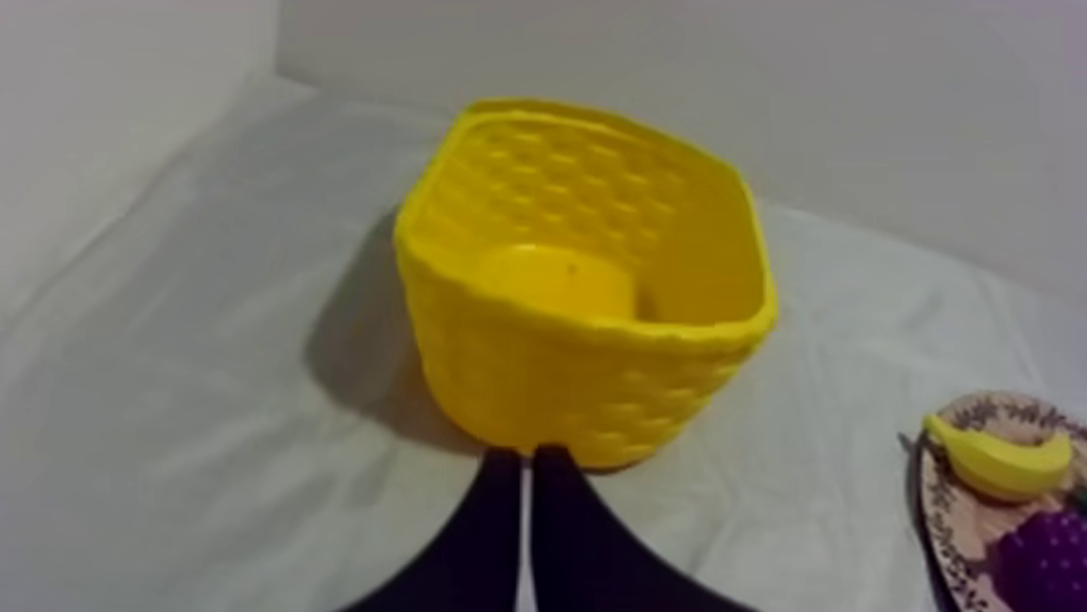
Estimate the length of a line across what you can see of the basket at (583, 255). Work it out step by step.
Real size: about 18.2 cm
Opposite edges: (406, 203), (736, 368)
Size in pixels = sqrt((736 - 406)^2 + (368 - 203)^2) = 369 px
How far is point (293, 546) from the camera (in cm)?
31.3
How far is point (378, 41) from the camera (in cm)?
66.5
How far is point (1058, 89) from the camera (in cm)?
54.6
